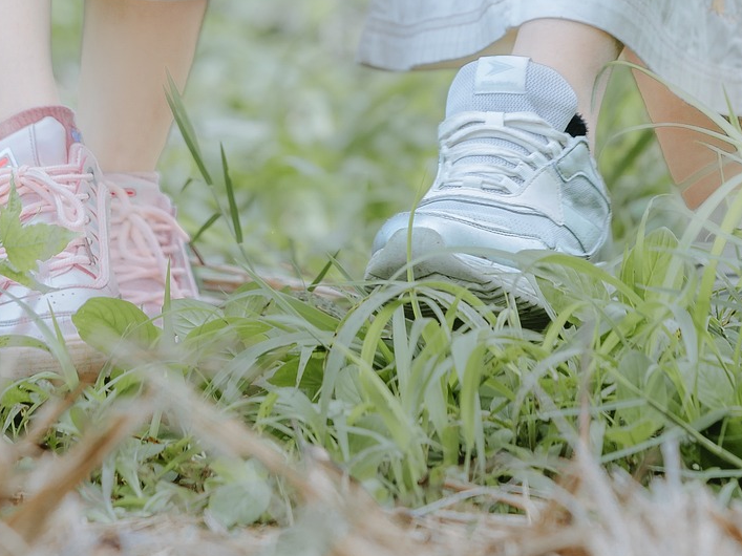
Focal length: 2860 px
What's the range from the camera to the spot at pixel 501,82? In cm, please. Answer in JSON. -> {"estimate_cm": 157}
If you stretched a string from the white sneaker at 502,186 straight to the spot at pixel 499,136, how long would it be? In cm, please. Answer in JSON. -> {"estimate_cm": 3}
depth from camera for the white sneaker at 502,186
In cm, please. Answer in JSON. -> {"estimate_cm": 153}
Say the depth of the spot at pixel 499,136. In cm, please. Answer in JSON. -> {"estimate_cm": 154}
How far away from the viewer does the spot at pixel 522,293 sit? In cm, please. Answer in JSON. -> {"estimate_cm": 146}
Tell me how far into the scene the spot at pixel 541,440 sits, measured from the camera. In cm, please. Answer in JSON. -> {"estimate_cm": 136}
